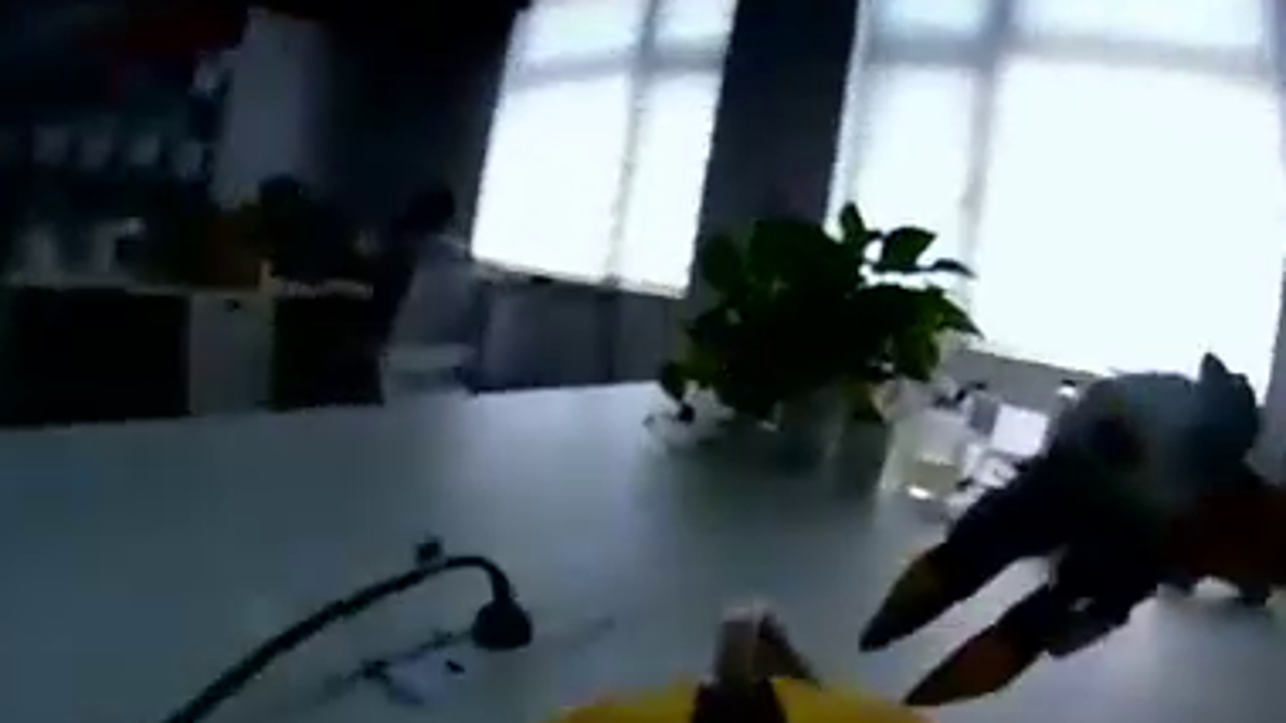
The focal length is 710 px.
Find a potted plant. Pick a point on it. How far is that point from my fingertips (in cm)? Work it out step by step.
Where the fingertips would meet: pixel (728, 643), depth ~ 12.4 cm
Potted plant: pixel (816, 313), depth ~ 94.2 cm
Forward = object depth - fingertip depth = 94.2 - 12.4 = 81.8 cm
Right of the fingertips ~ 10.1 cm
Down from the fingertips ~ -12.5 cm
Total distance = sqrt(forward**2 + right**2 + down**2) = sqrt(81.8**2 + 10.1**2 + (-12.5)**2) = 83.4 cm
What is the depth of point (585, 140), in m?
3.602
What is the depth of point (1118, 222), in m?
2.193
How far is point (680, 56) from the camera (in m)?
3.252
